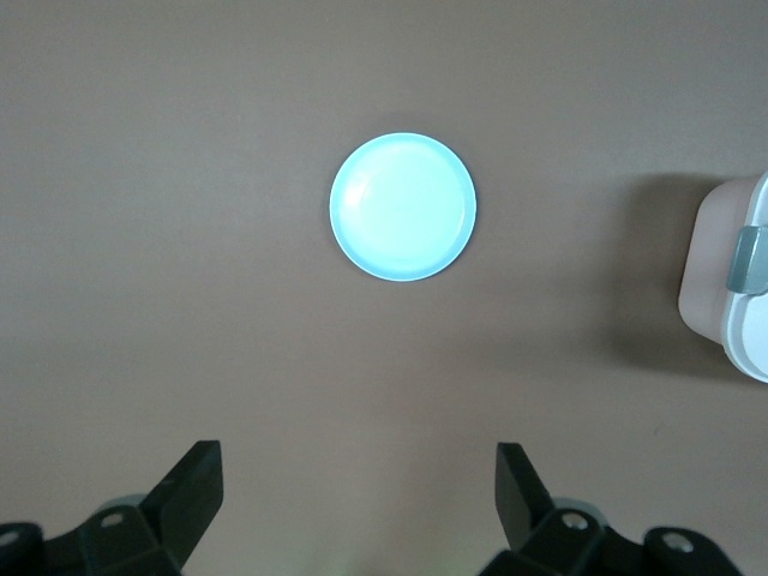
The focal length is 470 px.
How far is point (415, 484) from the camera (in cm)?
66.2
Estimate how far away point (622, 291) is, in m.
0.605
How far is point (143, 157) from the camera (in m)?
0.615
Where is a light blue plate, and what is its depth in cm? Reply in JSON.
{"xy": [403, 203], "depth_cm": 60.0}
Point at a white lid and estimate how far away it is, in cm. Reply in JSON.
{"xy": [745, 318], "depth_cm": 45.2}
